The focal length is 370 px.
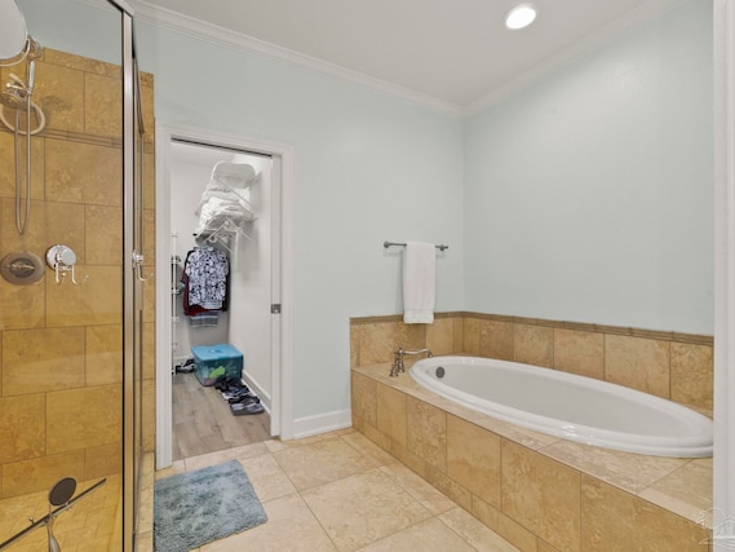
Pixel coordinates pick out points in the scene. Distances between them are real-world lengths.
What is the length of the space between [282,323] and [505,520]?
1579mm

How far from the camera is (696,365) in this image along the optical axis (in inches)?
74.6

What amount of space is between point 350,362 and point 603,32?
8.47 ft

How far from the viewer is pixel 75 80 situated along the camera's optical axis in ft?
5.24

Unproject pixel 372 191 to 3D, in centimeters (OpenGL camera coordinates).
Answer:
(3, 62, -275)

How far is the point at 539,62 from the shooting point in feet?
8.38

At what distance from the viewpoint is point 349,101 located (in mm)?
2661

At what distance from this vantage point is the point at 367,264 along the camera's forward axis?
2736 millimetres

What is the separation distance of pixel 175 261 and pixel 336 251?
245 centimetres

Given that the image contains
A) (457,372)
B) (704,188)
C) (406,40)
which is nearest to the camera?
(704,188)

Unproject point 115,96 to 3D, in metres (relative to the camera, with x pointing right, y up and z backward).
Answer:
(-1.06, 0.75, -1.51)

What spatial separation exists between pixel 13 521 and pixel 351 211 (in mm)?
2232

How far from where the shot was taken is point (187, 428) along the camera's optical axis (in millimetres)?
2603

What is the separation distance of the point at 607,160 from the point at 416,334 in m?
1.70

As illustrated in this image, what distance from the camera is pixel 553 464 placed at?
1.37m

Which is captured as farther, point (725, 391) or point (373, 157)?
point (373, 157)

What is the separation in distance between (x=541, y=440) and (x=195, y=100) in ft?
8.11

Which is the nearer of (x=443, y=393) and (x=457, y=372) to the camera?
(x=443, y=393)

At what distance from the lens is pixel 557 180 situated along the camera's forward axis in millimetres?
2526

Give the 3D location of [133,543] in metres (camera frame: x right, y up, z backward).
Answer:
(-0.85, -0.97, -1.32)

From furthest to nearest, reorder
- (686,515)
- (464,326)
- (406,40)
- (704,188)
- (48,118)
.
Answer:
(464,326), (406,40), (704,188), (48,118), (686,515)

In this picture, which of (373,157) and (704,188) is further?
(373,157)

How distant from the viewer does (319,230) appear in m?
2.53
